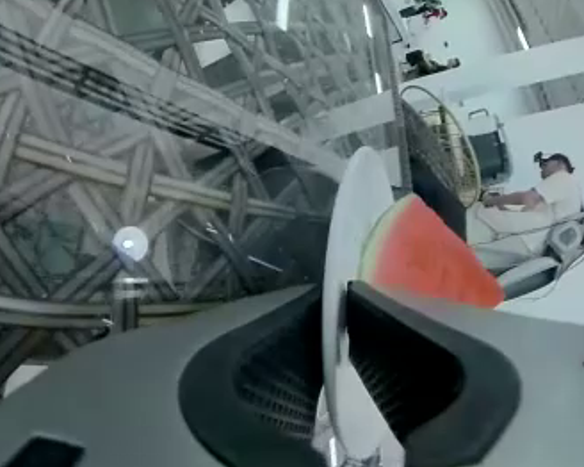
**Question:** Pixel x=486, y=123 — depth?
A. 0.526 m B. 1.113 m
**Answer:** B

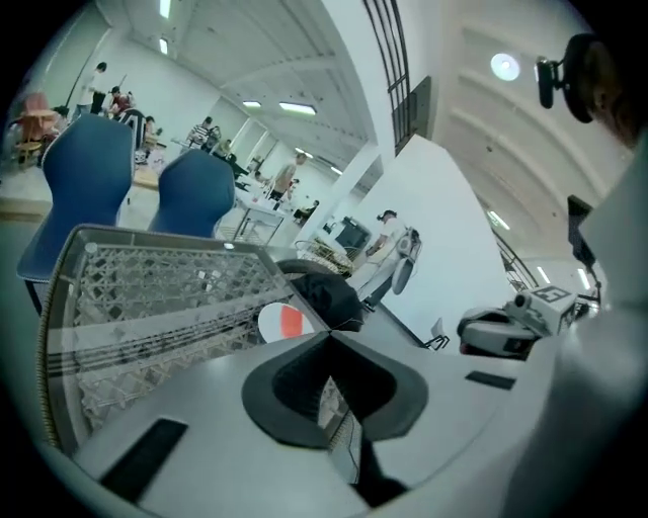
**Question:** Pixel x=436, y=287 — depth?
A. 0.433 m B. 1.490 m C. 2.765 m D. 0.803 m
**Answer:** C

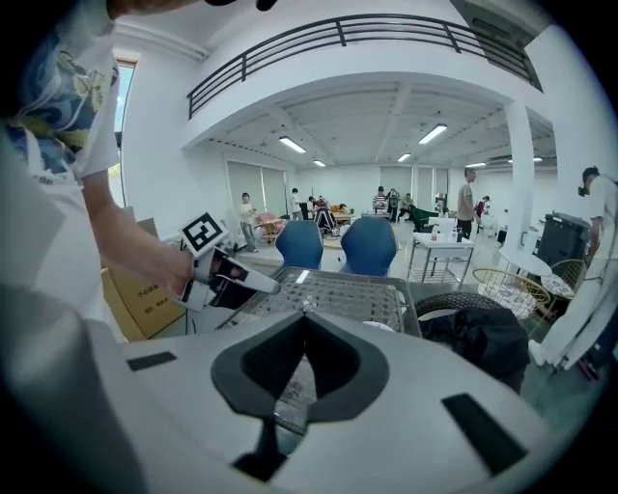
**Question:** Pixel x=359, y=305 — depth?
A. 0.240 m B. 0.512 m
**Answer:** B

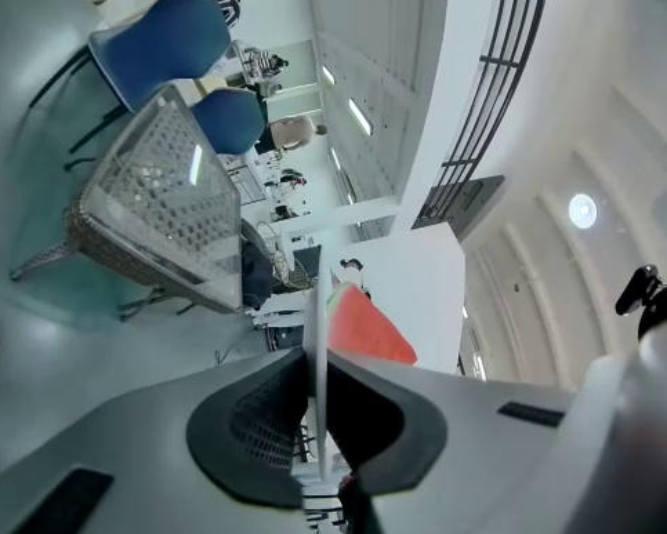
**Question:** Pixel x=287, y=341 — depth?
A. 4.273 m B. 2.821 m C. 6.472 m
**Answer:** B

